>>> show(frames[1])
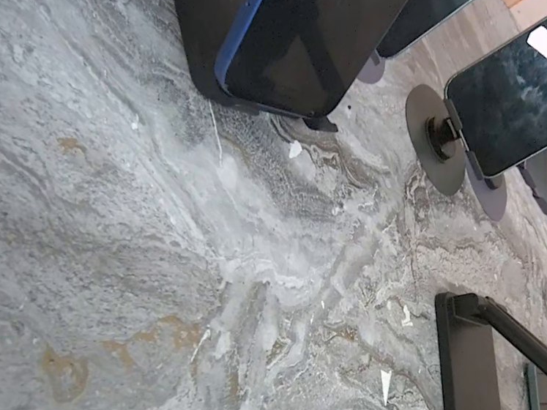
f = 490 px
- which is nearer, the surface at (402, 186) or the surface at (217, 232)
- The surface at (217, 232) is the nearer one.
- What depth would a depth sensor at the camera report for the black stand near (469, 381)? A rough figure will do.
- I'd estimate 31 centimetres.
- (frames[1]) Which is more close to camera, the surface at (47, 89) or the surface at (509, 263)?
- Looks like the surface at (47, 89).
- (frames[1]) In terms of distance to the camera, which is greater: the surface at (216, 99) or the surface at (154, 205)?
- The surface at (216, 99) is deeper.
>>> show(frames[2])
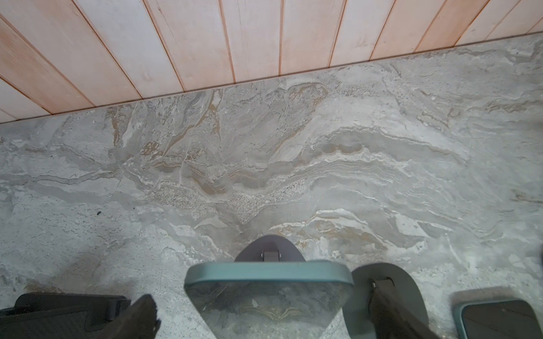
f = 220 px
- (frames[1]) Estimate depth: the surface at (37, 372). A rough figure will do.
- It's roughly 16 centimetres from the lens.
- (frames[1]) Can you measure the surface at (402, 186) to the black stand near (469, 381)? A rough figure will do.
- Somewhere around 14 centimetres.
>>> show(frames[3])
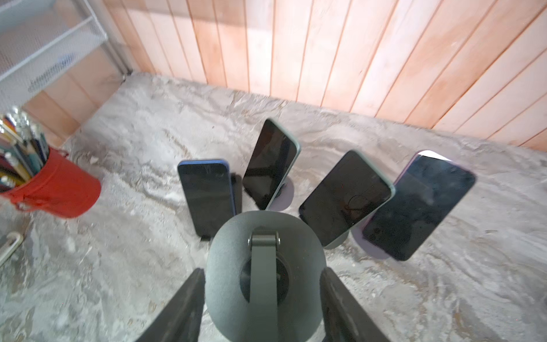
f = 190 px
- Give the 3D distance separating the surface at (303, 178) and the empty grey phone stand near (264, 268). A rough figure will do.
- It comes to 32 centimetres.
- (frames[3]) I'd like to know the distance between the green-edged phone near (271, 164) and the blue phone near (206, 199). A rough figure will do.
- Close to 11 centimetres.
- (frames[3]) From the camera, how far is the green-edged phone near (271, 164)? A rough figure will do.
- Close to 30 centimetres.
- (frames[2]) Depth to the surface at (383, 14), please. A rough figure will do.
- Roughly 30 centimetres.
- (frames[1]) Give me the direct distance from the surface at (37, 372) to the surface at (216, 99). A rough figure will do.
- About 13 centimetres.
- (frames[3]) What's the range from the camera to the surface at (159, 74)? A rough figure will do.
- Roughly 58 centimetres.
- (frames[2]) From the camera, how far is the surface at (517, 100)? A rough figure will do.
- Close to 31 centimetres.
